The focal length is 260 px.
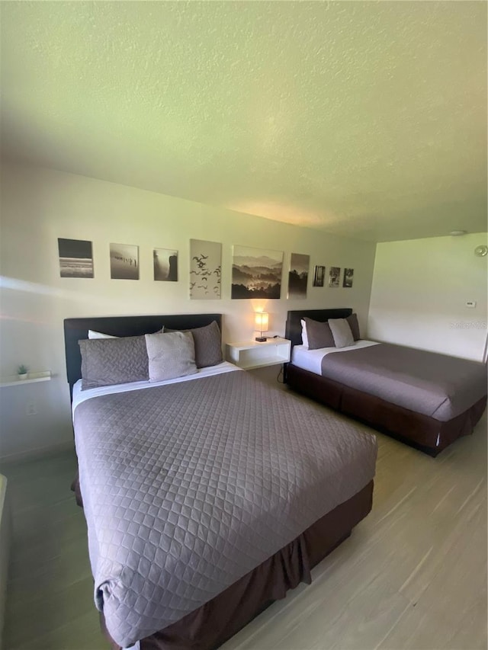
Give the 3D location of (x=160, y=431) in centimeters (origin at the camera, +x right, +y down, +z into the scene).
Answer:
(-47, 61, 146)

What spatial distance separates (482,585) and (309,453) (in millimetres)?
1123

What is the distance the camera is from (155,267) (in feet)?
8.18

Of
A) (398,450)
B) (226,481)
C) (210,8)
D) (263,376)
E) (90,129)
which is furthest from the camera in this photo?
(263,376)

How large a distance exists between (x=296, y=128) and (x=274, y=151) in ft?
0.82

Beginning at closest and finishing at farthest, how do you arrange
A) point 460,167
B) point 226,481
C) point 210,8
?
1. point 210,8
2. point 226,481
3. point 460,167

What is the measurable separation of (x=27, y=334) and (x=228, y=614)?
220 cm

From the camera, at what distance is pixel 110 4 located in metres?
0.74

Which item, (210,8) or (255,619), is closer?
(210,8)

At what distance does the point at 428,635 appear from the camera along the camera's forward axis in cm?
112

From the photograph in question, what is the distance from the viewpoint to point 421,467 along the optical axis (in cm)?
218

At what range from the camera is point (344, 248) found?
396 centimetres

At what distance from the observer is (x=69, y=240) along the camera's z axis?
210cm

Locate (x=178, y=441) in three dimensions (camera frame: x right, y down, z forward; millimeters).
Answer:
(-353, 625, 1381)

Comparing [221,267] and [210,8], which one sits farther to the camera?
[221,267]

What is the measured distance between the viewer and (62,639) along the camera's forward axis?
107 cm

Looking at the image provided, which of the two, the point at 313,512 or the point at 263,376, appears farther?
the point at 263,376

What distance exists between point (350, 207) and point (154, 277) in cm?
203

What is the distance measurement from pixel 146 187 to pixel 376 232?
9.94 ft

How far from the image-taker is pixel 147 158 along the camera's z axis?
1.70 m

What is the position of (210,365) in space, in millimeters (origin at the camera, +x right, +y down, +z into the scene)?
(-338, 403, 2568)

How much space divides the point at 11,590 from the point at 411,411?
2931 mm

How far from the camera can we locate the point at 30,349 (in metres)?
2.05
